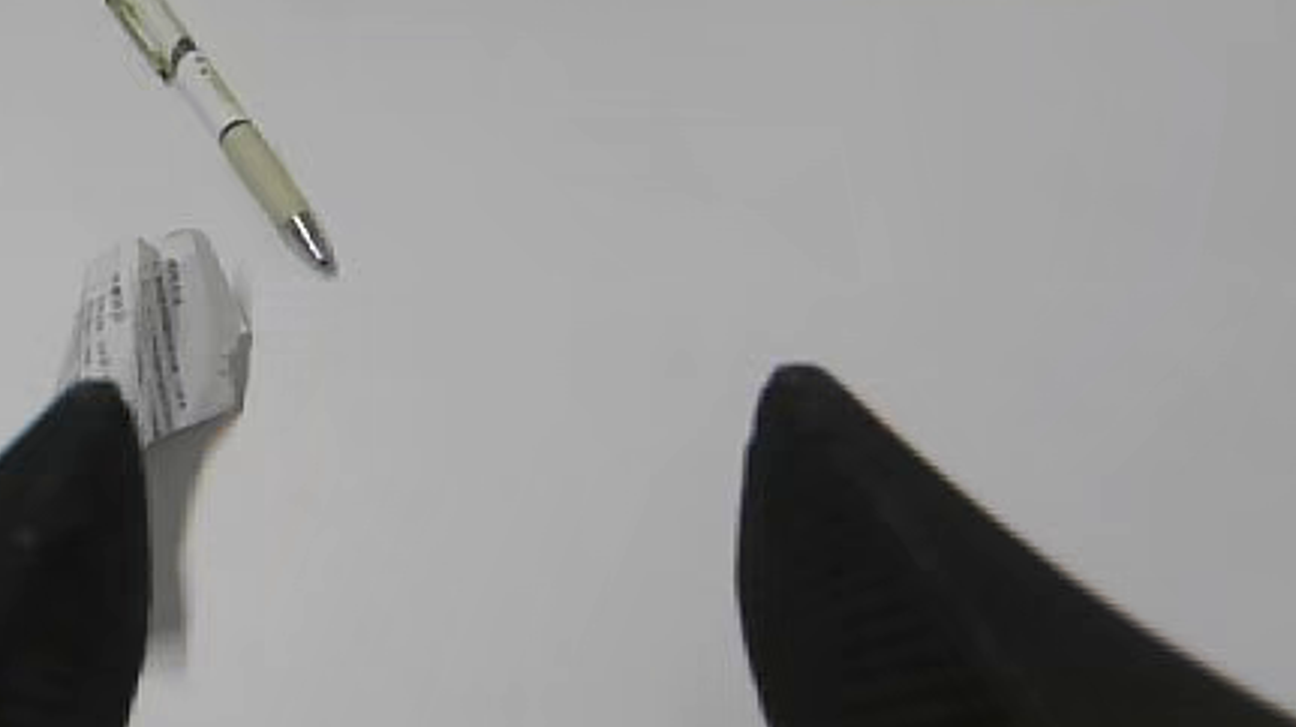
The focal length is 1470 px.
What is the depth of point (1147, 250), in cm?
40.5
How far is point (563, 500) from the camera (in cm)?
36.2
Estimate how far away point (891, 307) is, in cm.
39.5
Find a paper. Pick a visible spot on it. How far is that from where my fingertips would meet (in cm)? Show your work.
Where the fingertips would meet: at (448, 488), depth ≈ 12.1 cm
Paper: at (160, 331), depth ≈ 36.1 cm
Ahead = object depth - fingertip depth = 36.1 - 12.1 = 24.0 cm
Right of the fingertips ≈ -7.3 cm
Down from the fingertips ≈ 1.2 cm
Total distance = √(ahead² + right² + down²) = √(24.0² + (-7.3)² + 1.2²) = 25.1 cm
